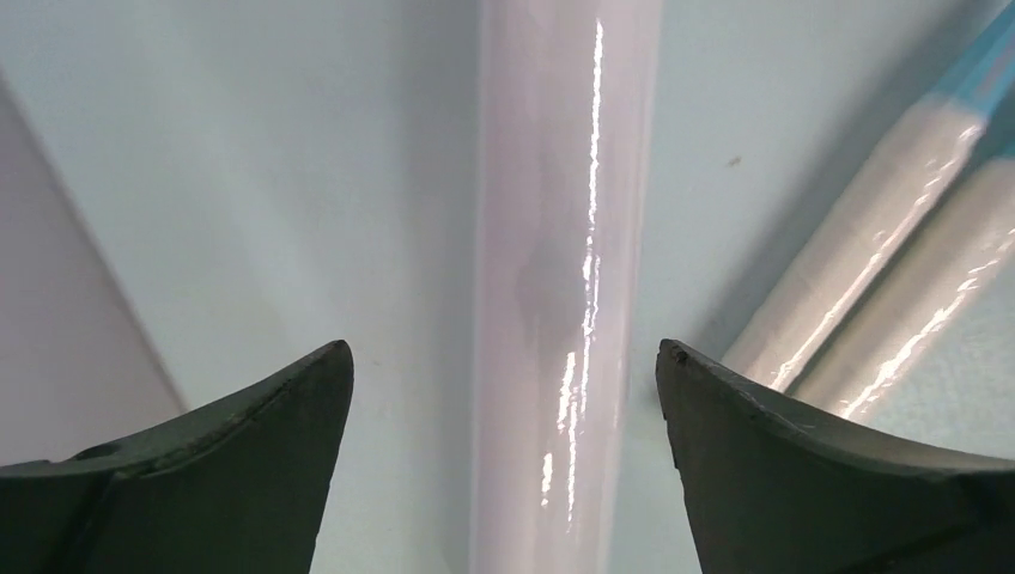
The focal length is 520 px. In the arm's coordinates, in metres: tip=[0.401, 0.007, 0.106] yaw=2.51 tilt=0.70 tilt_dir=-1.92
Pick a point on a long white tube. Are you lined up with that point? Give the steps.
Long white tube: at (569, 48)
Spot straight below the gripper: (552, 284)
Error right in the picture ≈ 0.006 m
Error up in the picture ≈ 0.101 m
Picture right, in the arm's axes = (cos(yaw), sin(yaw)) = (cos(2.51), sin(2.51)) = (-0.807, 0.590)
Picture up, in the arm's axes = (-sin(yaw), cos(yaw)) = (-0.590, -0.807)
Move = error right × picture right + error up × picture up = 0.006 × (-0.807, 0.590) + 0.101 × (-0.590, -0.807) = (-0.064, -0.078) m
Goal = tip + move = (0.401, 0.007) + (-0.064, -0.078) = (0.337, -0.071) m
Distance to move = √((-0.064)² + (-0.078)²) = 0.101 m
Lined up (within 0.02 m)? 0.101 ≥ 0.02, so no
